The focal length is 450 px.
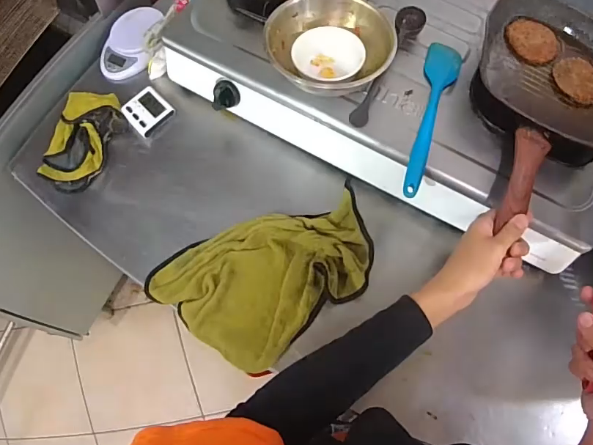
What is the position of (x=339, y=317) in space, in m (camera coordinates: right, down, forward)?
(0.055, 0.128, 0.593)

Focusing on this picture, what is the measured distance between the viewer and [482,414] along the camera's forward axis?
534 millimetres

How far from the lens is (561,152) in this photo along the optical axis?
55.6 centimetres

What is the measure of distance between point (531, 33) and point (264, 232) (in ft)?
1.55

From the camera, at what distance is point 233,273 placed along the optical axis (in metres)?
0.60

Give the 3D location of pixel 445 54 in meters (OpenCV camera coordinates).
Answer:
(0.212, -0.239, 0.590)

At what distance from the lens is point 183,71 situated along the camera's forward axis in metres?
0.67

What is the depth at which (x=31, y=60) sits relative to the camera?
0.79m

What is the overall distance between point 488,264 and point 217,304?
1.142 ft

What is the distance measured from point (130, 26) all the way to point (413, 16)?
491 millimetres

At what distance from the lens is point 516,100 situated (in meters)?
0.52

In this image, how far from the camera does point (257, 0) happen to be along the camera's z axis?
64.7cm

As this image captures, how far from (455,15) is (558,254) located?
1.289 feet

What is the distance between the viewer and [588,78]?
510 millimetres

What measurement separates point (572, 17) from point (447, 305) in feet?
1.60

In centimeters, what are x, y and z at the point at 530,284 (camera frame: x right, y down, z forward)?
(33.9, 10.3, 60.0)

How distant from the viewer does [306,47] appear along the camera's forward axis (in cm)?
59.2
